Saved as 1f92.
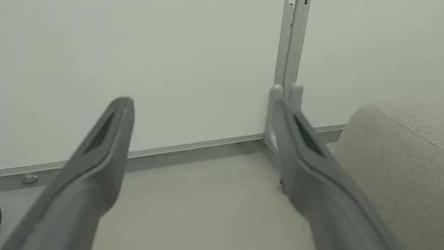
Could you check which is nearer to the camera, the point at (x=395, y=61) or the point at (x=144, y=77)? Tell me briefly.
Should be the point at (x=144, y=77).
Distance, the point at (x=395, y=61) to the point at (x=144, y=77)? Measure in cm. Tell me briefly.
Best guess: 79.4 cm.
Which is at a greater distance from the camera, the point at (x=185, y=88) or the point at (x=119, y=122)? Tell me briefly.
That would be the point at (x=185, y=88).
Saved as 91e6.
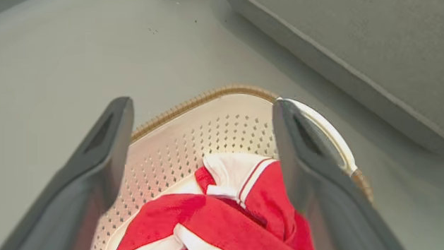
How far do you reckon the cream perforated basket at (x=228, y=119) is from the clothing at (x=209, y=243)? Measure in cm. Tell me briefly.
Estimated: 15.8 cm.
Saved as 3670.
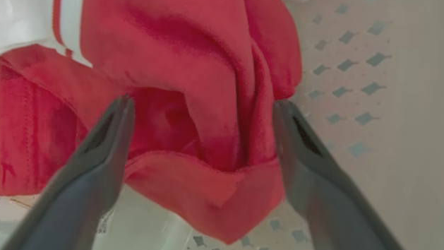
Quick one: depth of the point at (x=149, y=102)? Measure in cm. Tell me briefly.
Estimated at 12.8 cm.
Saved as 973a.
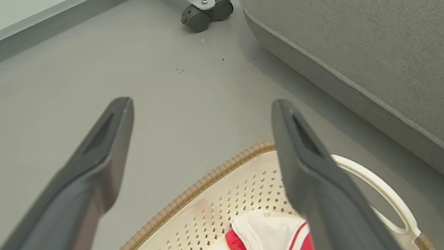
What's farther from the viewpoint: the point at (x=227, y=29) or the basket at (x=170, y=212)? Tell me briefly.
Probably the point at (x=227, y=29).
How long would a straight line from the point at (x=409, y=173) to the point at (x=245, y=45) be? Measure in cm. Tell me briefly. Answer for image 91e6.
Best guess: 35.7 cm.
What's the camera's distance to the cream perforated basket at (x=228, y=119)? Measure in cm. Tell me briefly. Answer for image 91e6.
Around 46.8 cm.
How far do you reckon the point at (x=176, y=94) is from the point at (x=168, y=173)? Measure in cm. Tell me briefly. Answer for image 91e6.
About 17.7 cm apart.
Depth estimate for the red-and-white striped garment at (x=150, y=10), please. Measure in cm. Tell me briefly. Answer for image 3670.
The red-and-white striped garment at (x=150, y=10) sits about 10.5 cm away.
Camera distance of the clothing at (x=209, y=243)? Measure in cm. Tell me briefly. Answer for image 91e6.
The clothing at (x=209, y=243) sits about 39.1 cm away.
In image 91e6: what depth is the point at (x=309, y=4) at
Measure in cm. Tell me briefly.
That's 49.2 cm.
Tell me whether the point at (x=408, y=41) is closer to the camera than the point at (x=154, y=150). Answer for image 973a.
Yes.
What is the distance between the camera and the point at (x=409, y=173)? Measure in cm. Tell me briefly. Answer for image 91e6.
Its depth is about 56.4 cm.
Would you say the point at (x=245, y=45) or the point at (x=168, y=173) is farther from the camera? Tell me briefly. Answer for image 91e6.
The point at (x=245, y=45).
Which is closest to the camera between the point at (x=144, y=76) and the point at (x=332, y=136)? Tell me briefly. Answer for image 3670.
The point at (x=144, y=76), I think.
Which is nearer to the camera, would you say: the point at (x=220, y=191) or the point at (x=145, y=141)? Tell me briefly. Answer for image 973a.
That's the point at (x=220, y=191).
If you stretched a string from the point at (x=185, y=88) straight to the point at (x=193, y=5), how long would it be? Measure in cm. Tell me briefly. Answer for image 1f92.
Straight line: 21.6 cm.
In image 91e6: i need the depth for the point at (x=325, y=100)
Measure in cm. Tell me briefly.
Depth: 62.6 cm.
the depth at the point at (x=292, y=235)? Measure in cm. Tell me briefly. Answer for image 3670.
Depth: 14.6 cm.
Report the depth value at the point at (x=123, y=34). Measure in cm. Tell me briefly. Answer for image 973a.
It's 72.6 cm away.
